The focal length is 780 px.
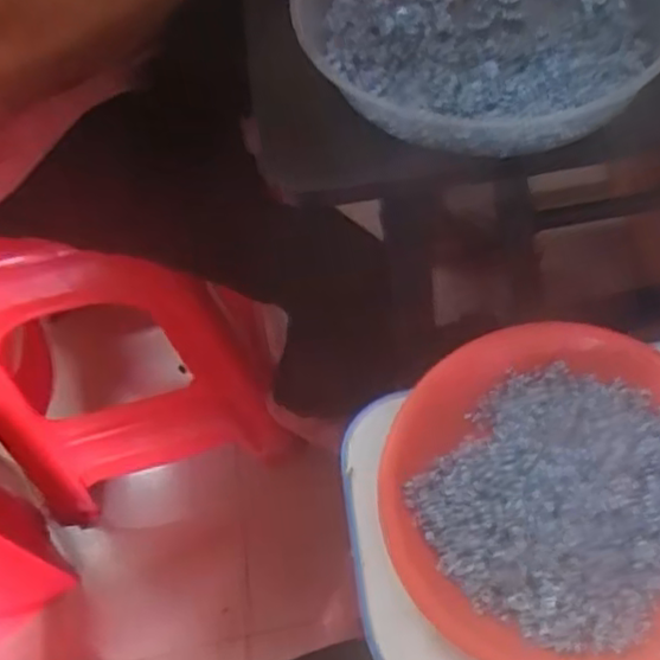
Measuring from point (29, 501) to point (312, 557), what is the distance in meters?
0.381

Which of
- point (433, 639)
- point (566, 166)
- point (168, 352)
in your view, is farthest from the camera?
point (168, 352)

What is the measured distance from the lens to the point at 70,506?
3.626ft

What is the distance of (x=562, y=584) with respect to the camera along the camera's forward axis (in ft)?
1.245

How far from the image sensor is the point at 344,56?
45.9cm

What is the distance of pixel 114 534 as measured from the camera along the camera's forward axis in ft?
3.726

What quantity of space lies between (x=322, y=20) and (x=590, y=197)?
240 mm

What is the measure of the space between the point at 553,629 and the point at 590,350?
0.520 feet

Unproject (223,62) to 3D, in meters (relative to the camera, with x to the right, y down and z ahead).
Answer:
(-0.078, -0.206, 0.612)

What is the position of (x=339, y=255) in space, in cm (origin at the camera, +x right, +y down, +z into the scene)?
(1.2, -7.0, 72.9)

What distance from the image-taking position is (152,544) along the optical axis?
3.697ft

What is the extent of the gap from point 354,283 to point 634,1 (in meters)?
0.356

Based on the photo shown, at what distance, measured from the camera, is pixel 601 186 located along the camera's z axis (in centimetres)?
56.3

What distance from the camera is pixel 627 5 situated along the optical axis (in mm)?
475

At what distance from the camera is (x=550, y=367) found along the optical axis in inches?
17.55

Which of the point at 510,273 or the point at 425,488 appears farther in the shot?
the point at 510,273

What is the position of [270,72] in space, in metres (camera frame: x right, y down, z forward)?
(-0.043, -0.200, 0.612)

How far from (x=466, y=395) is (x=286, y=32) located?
30.6cm

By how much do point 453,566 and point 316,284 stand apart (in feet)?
1.322

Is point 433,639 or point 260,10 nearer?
point 433,639

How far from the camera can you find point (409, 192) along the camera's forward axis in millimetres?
657

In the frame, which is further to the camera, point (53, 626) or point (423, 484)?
point (53, 626)

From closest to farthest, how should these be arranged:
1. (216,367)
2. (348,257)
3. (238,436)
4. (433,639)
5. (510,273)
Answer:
(433,639)
(510,273)
(348,257)
(216,367)
(238,436)
